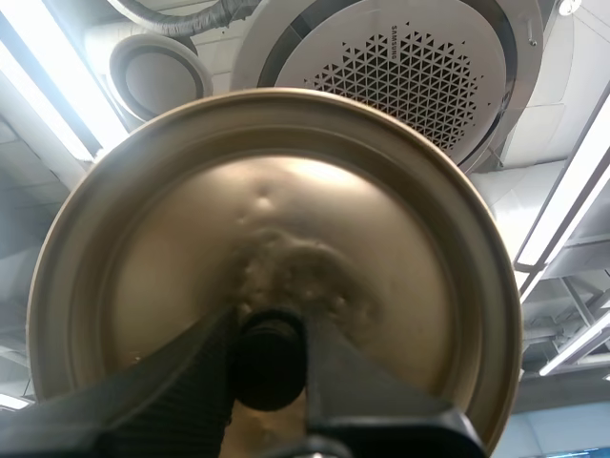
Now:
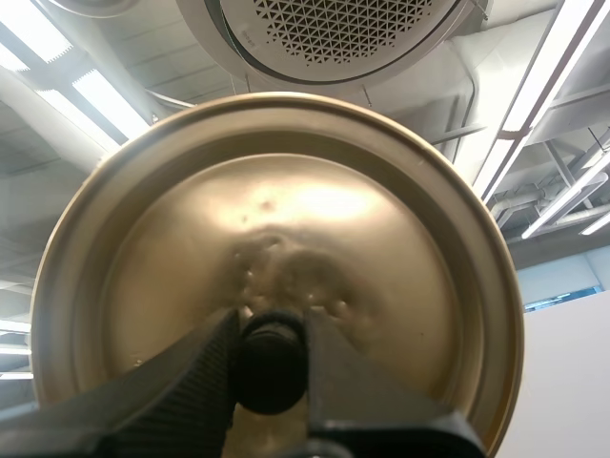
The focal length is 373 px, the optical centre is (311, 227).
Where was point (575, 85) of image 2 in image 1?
[588, 229]
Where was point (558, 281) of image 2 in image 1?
[583, 432]
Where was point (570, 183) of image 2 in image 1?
[589, 322]
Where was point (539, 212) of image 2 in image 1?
[558, 348]
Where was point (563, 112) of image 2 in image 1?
[578, 252]
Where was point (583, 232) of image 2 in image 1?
[607, 377]
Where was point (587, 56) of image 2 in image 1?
[598, 206]
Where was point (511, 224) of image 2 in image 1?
[527, 357]
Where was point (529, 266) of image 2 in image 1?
[548, 408]
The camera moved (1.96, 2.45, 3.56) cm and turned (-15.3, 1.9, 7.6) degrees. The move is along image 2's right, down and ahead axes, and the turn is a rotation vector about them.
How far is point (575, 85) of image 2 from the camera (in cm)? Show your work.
Match in image 1: (588, 229)
Lens distortion: small
Corrected for the turn = (588, 229) rotated by (15.3, -1.9, -7.6) degrees = (573, 91)
Parallax in y = 91 − 85 = 6 px, too small to triangulate
Estimated depth ≈ 175.1 cm
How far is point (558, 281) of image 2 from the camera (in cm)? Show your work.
Match in image 1: (583, 432)
Lens distortion: small
Corrected for the turn = (583, 432) rotated by (15.3, -1.9, -7.6) degrees = (558, 282)
Parallax in y = 282 − 281 = 1 px, too small to triangulate
Estimated depth ≈ 400.2 cm
